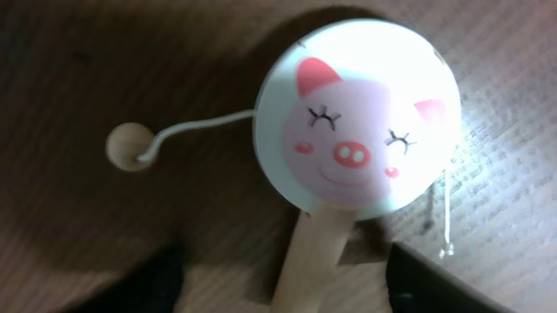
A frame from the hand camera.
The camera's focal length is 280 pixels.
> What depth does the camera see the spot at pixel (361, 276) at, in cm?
10.3 cm
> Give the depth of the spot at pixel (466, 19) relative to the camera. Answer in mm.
68 mm
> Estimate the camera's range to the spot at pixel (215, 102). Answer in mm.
75 mm
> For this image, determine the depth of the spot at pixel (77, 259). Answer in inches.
3.8 in
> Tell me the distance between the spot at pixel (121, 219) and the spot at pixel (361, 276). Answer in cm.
8.5 cm
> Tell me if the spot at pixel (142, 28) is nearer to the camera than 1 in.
no
